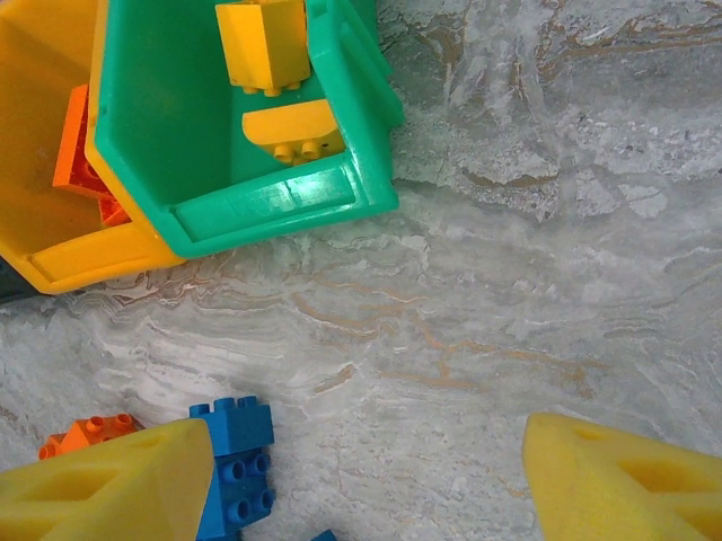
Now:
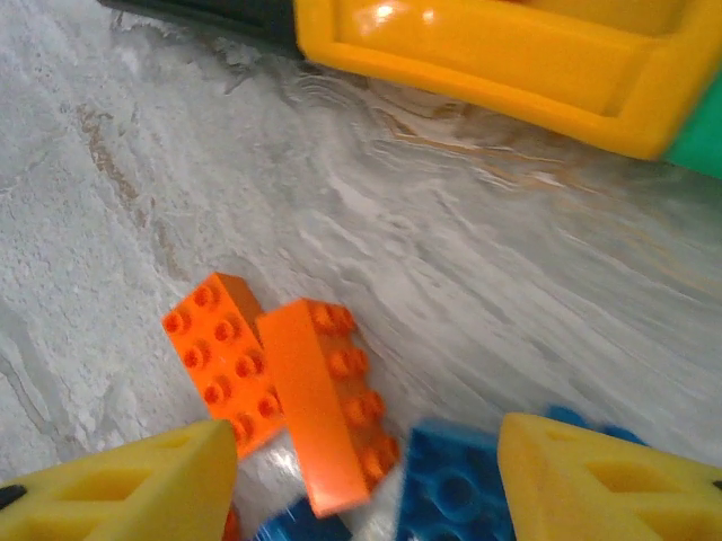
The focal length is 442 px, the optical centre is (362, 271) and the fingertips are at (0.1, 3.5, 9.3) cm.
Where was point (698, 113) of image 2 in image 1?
[166, 239]
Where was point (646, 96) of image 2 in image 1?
[149, 243]
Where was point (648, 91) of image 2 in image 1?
[147, 241]
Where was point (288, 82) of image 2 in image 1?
[71, 306]
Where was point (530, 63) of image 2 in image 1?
[114, 251]
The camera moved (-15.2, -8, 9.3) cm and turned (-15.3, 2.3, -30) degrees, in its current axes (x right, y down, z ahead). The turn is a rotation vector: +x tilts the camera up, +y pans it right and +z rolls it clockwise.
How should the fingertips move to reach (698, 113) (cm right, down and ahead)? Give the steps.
Same point in image 1: (166, 239)
Lens distortion: small
Without the rotation = (166, 239) rotated by (15.3, -2.3, 30) degrees = (206, 6)
Parallax in x = 206 − 698 = -492 px
Pixels from centre = 206 − 362 = -156 px
Depth = (focal length × move right − pixels from centre × move ahead) / parallax = (442 × (-15.2) − (-156) × 9.3) / (-492) = (-6718.4 − (-1450.8)) / (-492) = -5267.6 / (-492) = 10.7 cm
Right of the camera ≈ 8.3 cm
Down from the camera ≈ -3.9 cm
From the fingertips = (right, down, depth) − fingertips = (8.3, -3.9, 10.7) − (0.1, 3.5, 9.3) = (8.2, -7.4, 1.4) cm
Between the fingers? no
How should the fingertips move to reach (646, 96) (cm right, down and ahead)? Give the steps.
Same point in image 1: (149, 243)
Lens distortion: small
Without the rotation = (149, 243) rotated by (15.3, -2.3, 30) degrees = (187, 0)
Parallax in x = 187 − 646 = -459 px
Pixels from centre = 187 − 362 = -175 px
Depth = (focal length × move right − pixels from centre × move ahead) / parallax = (442 × (-15.2) − (-175) × 9.3) / (-459) = (-6718.4 − (-1627.5)) / (-459) = -5090.9 / (-459) = 11.1 cm
Right of the camera = (x − centre x) × depth / focal length = (646 − 362) × 11.1 / 442 = 7.1 cm
Down from the camera = (y − centre y) × depth / focal length = (96 − 271) × 11.1 / 442 = -4.4 cm
From the fingertips = (right, down, depth) − fingertips = (7.1, -4.4, 11.1) − (0.1, 3.5, 9.3) = (7.0, -7.9, 1.8) cm
Between the fingers? no
